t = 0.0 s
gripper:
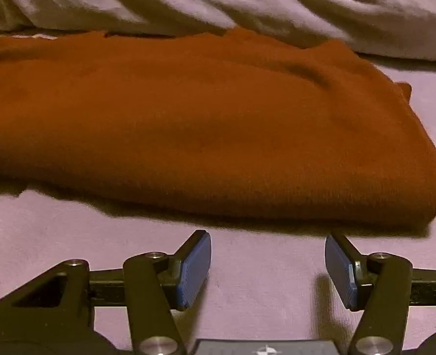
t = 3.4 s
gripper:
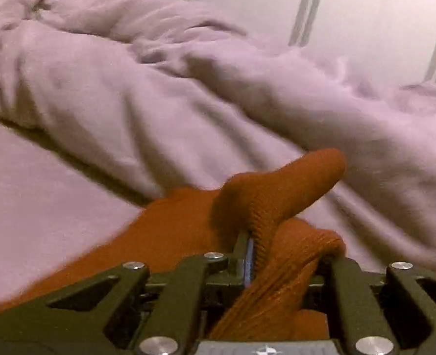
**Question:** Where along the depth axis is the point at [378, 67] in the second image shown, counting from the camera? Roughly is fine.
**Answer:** 1843 millimetres

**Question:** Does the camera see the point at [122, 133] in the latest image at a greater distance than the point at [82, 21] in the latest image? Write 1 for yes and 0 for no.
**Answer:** 0

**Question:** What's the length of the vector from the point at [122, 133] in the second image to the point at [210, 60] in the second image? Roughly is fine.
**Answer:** 145 millimetres

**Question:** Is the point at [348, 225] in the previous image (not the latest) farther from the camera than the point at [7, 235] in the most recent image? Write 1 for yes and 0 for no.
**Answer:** 0

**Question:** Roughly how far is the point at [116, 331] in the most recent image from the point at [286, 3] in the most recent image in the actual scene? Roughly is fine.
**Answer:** 2157 millimetres

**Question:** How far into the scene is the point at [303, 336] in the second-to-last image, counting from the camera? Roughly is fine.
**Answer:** 147 millimetres

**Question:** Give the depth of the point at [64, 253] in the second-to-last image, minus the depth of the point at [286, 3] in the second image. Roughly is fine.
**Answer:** -1734 millimetres

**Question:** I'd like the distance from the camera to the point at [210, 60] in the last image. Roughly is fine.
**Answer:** 447 millimetres

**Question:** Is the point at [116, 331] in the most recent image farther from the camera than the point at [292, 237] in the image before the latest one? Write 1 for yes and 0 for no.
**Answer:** 0

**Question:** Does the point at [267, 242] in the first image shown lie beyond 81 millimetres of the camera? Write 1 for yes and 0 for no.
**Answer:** 1

